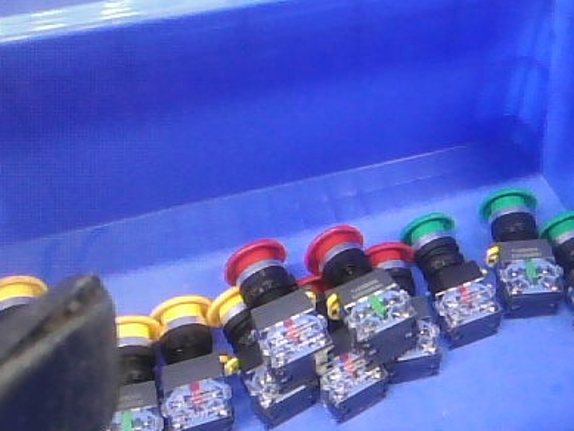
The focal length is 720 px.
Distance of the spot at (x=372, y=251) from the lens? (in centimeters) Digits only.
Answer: 44.0
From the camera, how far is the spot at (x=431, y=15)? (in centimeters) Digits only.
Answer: 43.5
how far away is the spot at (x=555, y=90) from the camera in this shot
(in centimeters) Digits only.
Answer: 46.5
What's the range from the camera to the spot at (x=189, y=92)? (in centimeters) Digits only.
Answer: 43.6
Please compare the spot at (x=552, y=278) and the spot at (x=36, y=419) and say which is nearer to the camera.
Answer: spot at (x=36, y=419)
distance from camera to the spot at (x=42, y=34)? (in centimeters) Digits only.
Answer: 38.9
